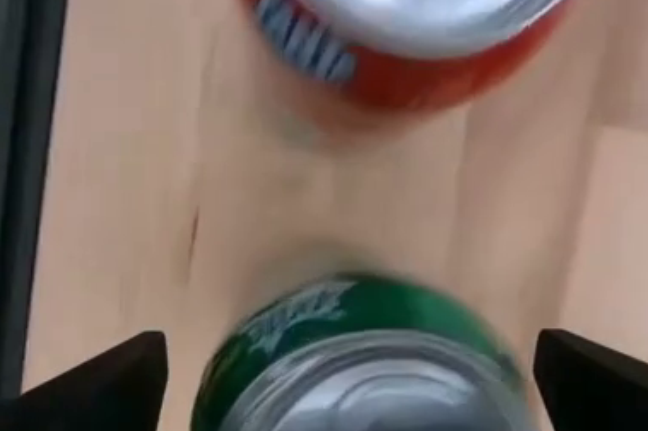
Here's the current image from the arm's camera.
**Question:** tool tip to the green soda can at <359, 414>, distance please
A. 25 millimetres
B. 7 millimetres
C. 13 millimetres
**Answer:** A

